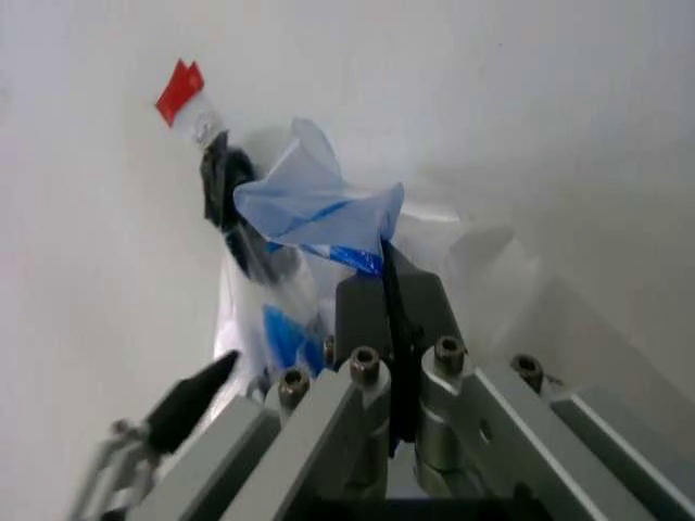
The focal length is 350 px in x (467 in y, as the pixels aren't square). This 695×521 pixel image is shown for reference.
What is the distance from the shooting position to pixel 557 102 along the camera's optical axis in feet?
0.95

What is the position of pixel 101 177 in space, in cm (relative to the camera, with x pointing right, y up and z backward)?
(-28.6, 7.6, -41.2)

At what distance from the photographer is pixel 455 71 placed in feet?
1.00

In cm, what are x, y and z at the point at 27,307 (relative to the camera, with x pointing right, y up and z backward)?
(-42.9, -4.4, -47.3)

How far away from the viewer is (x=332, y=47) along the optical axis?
325 millimetres

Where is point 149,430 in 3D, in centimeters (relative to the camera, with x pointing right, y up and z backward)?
(-11.5, -7.3, -20.5)

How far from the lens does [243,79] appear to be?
351mm

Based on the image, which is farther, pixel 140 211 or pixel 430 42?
pixel 140 211

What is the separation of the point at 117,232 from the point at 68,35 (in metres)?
0.17

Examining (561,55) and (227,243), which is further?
(227,243)

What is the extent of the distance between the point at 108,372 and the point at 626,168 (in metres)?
0.59

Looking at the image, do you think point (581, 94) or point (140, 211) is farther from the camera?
point (140, 211)

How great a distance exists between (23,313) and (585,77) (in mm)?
681

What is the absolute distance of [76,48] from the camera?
1.287 ft

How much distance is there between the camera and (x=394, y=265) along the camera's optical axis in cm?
12.6

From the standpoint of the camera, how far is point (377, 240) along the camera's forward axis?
0.14 meters

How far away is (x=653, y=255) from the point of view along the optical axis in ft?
0.95

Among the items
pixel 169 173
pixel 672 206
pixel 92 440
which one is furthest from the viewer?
pixel 92 440

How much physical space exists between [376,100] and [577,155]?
0.17 metres

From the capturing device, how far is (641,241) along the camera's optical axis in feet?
0.95

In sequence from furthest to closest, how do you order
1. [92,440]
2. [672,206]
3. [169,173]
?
[92,440] → [169,173] → [672,206]

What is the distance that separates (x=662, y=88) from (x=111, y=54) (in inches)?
20.47

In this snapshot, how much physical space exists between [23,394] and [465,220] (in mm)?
622
